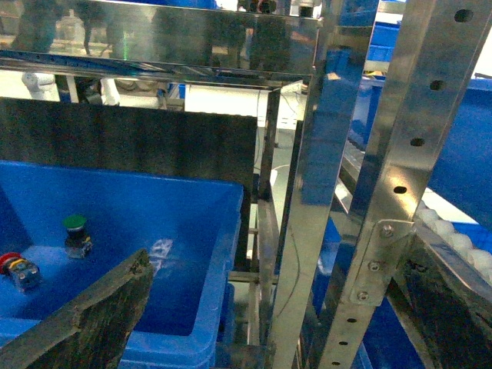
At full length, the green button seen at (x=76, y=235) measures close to 8.0 cm.
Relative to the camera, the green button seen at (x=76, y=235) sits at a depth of 54.4 cm.
